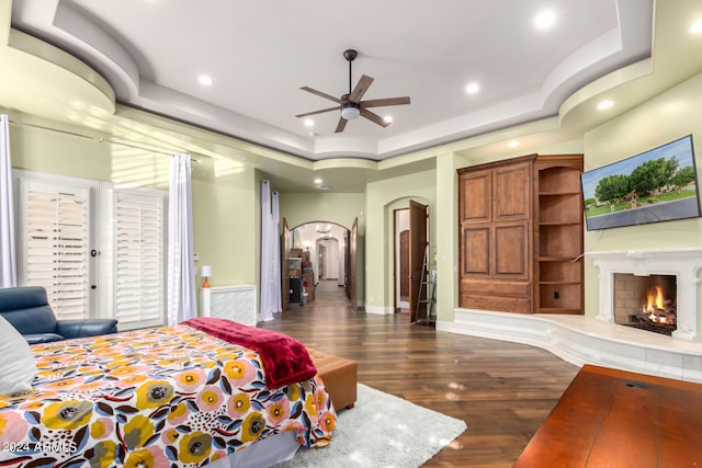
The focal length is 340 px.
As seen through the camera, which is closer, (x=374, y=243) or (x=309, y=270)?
(x=374, y=243)

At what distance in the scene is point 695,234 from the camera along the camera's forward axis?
3350 millimetres

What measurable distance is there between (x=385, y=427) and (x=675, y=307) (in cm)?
365

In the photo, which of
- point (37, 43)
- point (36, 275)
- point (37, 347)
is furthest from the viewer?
point (36, 275)

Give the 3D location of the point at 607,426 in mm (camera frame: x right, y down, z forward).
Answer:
(1056, 796, 1391)

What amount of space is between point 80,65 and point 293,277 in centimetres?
685

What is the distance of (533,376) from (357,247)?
5.19 meters

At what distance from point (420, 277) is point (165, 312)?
14.3 ft

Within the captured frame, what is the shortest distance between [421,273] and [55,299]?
550cm

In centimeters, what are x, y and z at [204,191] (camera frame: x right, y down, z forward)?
(-237, -69, 546)

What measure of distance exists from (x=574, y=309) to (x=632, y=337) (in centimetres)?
136

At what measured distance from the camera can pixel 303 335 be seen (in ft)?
17.3

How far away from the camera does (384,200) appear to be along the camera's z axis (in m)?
7.60

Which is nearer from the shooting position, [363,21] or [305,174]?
[363,21]

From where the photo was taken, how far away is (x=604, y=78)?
11.7ft

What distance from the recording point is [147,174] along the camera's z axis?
4770 mm

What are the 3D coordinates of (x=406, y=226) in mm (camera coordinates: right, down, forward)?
(1333, -185, 8117)

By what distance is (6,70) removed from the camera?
3039 millimetres

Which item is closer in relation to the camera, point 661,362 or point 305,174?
point 661,362

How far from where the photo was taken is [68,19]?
2.88 metres

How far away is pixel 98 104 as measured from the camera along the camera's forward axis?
12.1 feet

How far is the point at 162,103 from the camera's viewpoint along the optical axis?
4195 millimetres

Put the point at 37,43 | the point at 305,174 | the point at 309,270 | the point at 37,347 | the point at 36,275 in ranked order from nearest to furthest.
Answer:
the point at 37,347
the point at 37,43
the point at 36,275
the point at 305,174
the point at 309,270
